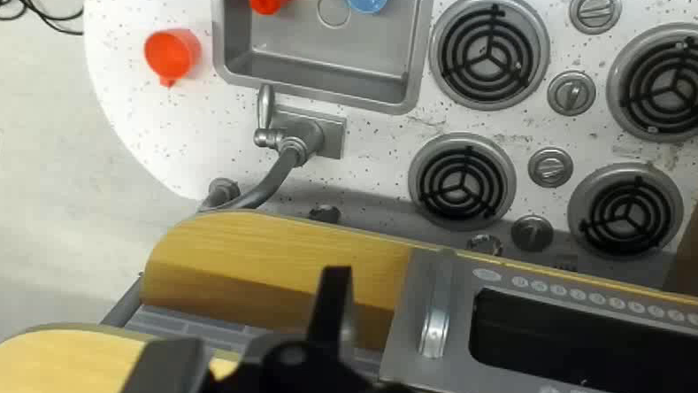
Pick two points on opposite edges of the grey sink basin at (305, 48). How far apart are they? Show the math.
Physical size ≈ 24.5 cm
Opposite edges: (213, 0), (427, 37)
Size in pixels = sqrt((427 - 213)^2 + (37 - 0)^2) = 217 px
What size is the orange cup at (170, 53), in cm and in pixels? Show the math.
Physical size ≈ 6.1 cm
Opposite edges: (151, 67), (196, 36)
Size in pixels = sqrt((196 - 151)^2 + (67 - 36)^2) = 55 px
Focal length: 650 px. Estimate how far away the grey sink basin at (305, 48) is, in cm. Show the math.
Depth = focal length * physical size / size in pixels = 650 * 24.5 / 217 = 73.4 cm
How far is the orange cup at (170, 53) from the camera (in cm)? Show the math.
Depth = focal length * physical size / size in pixels = 650 * 6.1 / 55 = 72.1 cm
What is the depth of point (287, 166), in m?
0.688
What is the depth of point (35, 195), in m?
1.632
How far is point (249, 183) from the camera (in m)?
0.828
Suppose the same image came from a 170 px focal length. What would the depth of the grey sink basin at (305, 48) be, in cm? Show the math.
Depth = focal length * physical size / size in pixels = 170 * 24.5 / 217 = 19.2 cm
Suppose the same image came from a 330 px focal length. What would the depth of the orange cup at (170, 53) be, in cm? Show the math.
Depth = focal length * physical size / size in pixels = 330 * 6.1 / 55 = 36.6 cm
